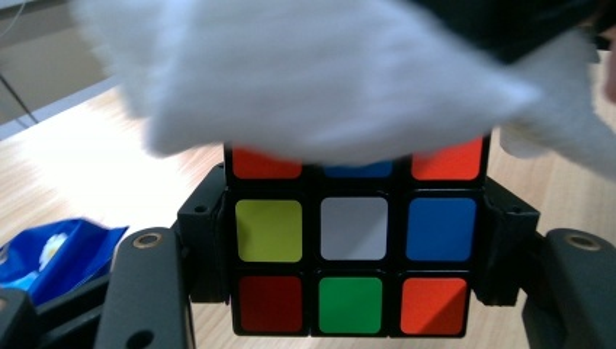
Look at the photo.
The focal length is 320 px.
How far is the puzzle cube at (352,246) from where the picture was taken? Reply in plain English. The distance between the lens and the puzzle cube at (352,246) is 3.1 in.
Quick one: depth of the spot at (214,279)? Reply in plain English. Along the camera's viewing axis, the spot at (214,279) is 3.0 in out.
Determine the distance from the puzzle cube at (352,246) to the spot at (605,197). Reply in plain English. Straight-line distance, the puzzle cube at (352,246) to the spot at (605,197): 8.3 in.
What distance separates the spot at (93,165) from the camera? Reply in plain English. The depth at the spot at (93,165) is 12.1 in.
